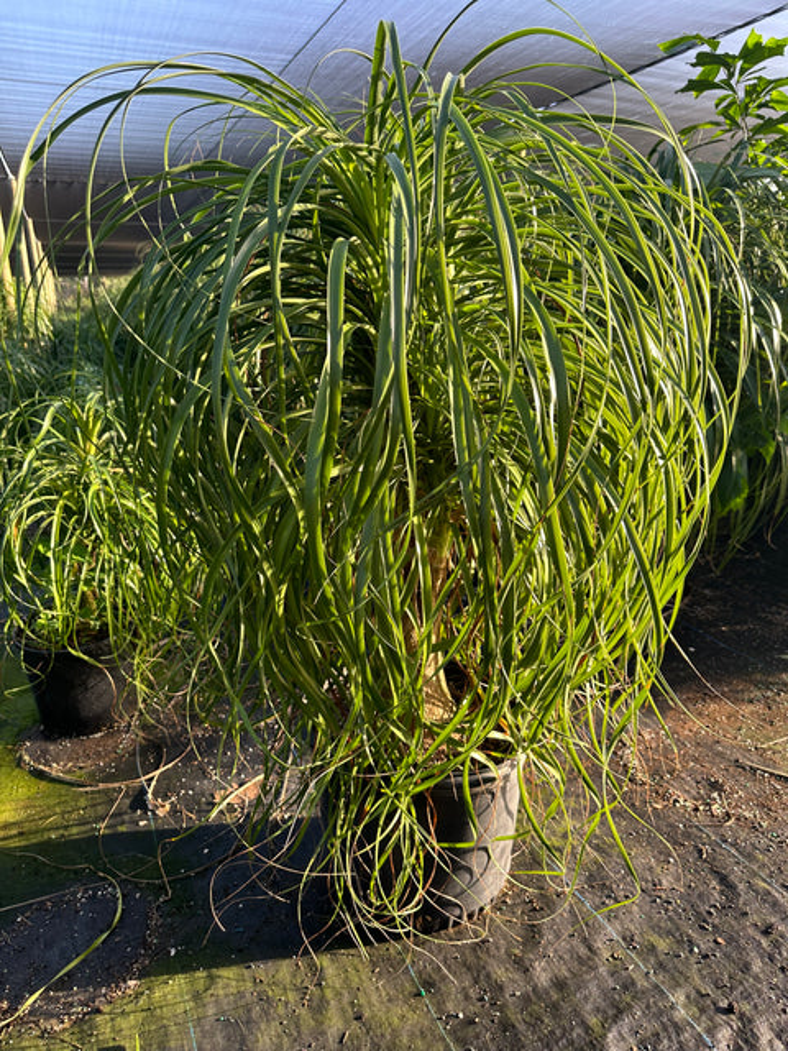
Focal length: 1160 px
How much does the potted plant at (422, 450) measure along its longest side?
128 cm
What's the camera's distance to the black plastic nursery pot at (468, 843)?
187 cm
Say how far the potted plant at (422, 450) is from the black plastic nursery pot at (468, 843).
64 cm
